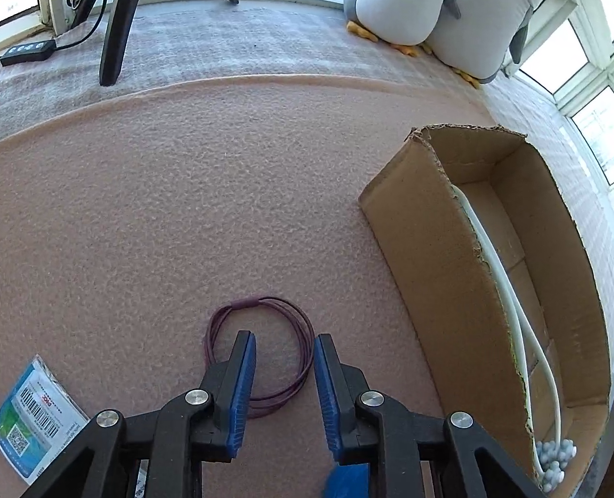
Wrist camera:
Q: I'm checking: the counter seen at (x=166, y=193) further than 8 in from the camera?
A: no
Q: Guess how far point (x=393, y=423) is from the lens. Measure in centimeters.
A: I'd say 6.6 cm.
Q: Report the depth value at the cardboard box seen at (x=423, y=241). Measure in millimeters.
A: That's 135 mm.
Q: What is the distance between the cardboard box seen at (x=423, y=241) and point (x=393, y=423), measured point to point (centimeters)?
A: Approximately 9.0 cm.
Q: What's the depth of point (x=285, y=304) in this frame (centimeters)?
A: Point (x=285, y=304) sits about 13.9 cm away.
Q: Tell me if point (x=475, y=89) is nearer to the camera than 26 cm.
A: no
